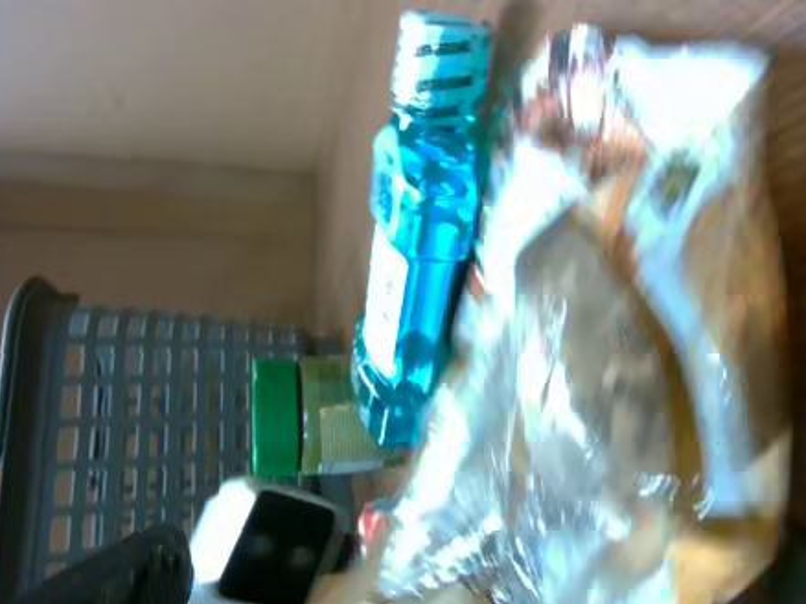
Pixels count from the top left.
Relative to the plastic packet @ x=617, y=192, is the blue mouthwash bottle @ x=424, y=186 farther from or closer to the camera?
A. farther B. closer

A. farther

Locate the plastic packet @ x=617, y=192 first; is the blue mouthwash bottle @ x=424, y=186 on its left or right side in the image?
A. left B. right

A. left

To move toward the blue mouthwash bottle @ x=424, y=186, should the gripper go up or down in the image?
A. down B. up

B. up

